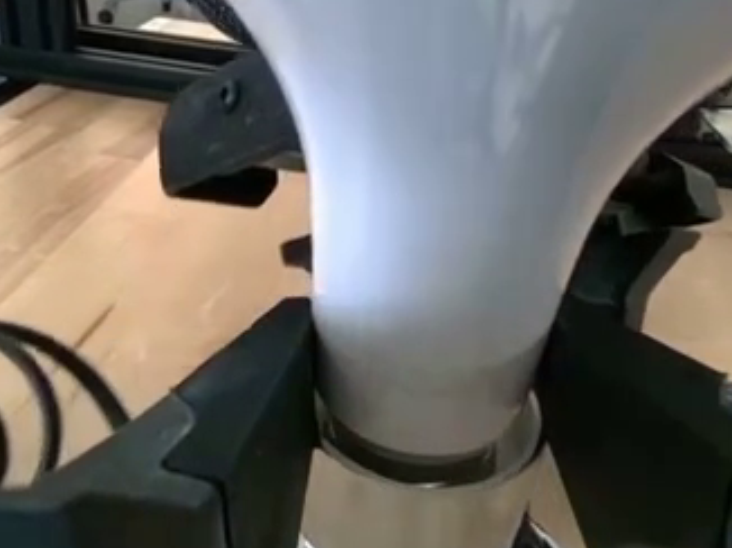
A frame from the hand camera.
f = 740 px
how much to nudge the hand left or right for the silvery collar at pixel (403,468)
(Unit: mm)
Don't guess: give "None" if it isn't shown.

5 left

